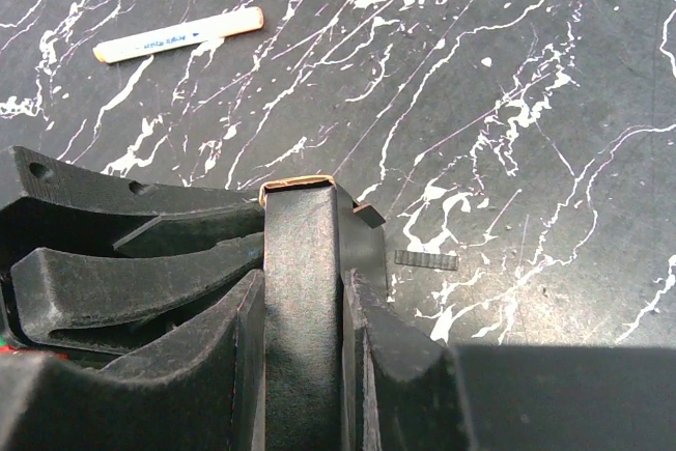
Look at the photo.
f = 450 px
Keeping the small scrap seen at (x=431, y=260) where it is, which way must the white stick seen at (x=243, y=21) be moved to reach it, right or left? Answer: right
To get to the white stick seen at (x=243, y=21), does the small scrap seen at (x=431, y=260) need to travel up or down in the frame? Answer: up
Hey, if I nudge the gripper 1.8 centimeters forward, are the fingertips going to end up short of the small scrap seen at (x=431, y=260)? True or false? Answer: true
